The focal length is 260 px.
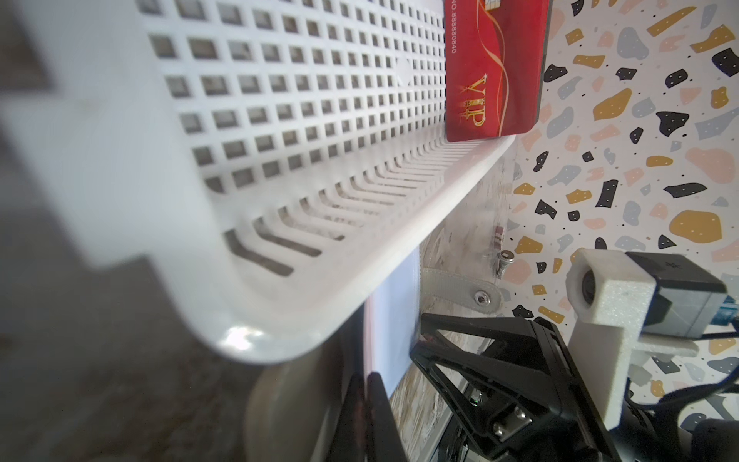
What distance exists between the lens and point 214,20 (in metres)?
0.061

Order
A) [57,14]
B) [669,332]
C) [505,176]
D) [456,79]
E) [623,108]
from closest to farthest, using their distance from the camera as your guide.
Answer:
[57,14] → [669,332] → [456,79] → [505,176] → [623,108]

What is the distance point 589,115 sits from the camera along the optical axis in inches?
20.29

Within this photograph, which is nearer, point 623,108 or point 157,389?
point 157,389

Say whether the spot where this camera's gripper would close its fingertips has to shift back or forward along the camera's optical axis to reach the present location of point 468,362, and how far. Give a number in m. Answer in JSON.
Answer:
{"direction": "forward", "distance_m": 0.067}

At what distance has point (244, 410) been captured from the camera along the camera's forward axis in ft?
0.276

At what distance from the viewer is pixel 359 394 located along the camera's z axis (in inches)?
3.16

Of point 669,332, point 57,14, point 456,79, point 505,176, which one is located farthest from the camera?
point 505,176

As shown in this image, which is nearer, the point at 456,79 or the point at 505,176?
the point at 456,79

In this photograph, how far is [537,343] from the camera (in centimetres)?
17.9

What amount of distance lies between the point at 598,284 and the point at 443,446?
0.281 metres

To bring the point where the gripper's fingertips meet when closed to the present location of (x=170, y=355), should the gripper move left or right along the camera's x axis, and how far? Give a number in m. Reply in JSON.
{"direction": "left", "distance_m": 0.049}

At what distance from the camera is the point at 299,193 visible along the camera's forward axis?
89 mm

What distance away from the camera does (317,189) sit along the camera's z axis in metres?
0.095

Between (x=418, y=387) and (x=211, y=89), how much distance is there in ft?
0.766

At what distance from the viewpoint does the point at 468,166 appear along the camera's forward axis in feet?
0.418

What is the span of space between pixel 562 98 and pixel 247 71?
26.87 inches

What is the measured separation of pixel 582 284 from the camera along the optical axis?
141mm

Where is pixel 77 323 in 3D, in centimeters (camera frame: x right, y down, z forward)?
(-5.6, 1.5, 5.0)

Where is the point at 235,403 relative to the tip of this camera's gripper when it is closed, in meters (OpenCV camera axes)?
(-0.041, -0.003, -0.014)

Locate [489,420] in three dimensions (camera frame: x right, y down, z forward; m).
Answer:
(0.078, 0.106, 0.163)

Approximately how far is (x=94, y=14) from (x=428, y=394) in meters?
0.285

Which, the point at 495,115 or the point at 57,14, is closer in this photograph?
the point at 57,14

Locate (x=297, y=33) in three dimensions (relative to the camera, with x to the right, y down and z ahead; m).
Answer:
(-0.021, -0.060, 0.080)

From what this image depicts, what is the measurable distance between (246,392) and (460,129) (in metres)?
0.194

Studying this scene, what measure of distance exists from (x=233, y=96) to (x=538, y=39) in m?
0.185

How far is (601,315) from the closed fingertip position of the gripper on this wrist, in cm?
12.2
